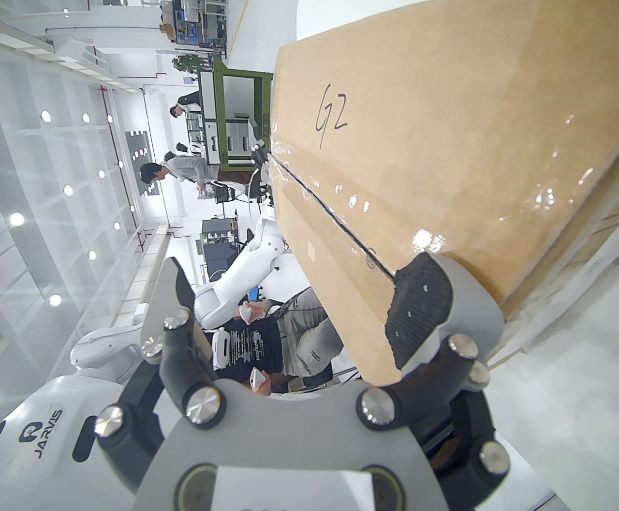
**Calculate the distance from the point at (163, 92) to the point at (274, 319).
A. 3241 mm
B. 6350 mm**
B

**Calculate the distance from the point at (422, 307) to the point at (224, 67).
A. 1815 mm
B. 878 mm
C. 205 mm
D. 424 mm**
A

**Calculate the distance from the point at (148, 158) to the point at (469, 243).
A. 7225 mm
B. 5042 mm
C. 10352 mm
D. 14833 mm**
A

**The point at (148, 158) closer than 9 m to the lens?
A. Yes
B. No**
A

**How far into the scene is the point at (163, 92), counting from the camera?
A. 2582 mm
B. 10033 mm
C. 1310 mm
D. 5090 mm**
D

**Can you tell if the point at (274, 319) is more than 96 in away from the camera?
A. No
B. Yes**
A

